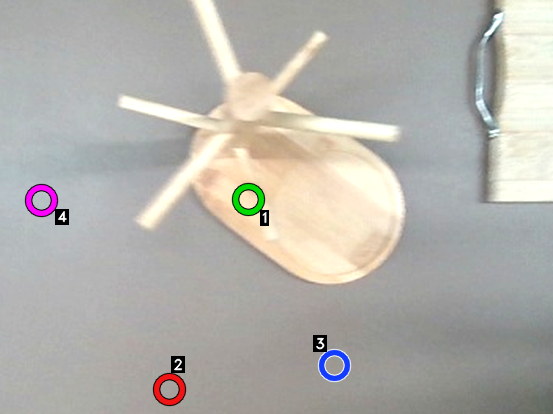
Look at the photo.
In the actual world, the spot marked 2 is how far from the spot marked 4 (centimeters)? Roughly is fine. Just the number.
22
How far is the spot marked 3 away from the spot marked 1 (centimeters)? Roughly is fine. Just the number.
19
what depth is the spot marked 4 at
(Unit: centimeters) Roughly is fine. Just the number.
57
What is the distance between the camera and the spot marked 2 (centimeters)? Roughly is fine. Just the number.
59
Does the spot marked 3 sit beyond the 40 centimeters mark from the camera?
Yes
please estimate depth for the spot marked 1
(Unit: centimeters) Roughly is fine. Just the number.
59
